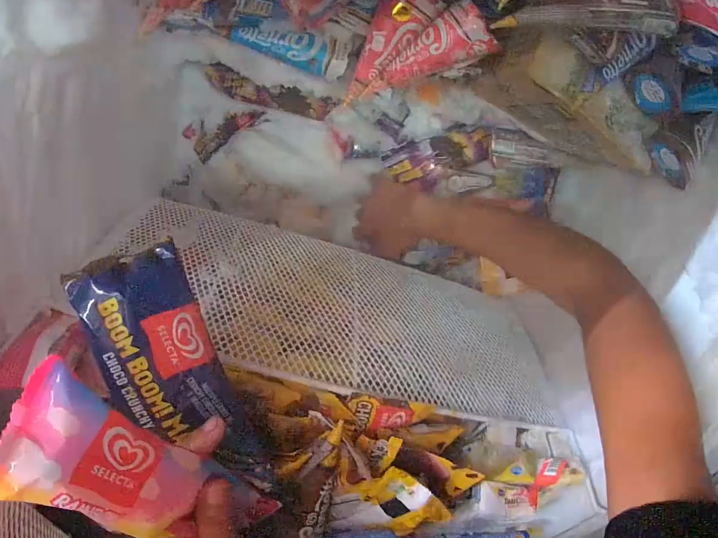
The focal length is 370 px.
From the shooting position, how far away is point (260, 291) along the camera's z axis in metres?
0.320

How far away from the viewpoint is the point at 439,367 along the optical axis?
326 millimetres

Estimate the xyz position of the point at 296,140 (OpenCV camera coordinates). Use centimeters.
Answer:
(-8.4, -18.4, 50.2)

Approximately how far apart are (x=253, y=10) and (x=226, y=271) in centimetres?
24.5

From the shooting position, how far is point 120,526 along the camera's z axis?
0.093 metres

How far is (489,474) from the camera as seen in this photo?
0.248 meters

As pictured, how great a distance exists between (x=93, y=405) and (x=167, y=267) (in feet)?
0.290

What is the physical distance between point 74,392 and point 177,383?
3.03 inches

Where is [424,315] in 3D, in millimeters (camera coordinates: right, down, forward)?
(71, 49, 392)

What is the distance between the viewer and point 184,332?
162 mm

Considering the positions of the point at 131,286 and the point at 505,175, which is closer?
the point at 131,286

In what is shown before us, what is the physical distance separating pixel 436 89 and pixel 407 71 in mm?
140

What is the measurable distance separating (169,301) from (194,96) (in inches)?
15.41

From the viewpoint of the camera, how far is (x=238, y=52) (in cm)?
31.6

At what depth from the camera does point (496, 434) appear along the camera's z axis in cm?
28.6

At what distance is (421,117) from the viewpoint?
0.450m

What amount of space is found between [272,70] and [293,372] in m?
0.301

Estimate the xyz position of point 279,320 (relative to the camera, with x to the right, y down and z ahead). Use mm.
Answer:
(-65, 42, 300)

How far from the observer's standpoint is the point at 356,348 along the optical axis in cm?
30.6
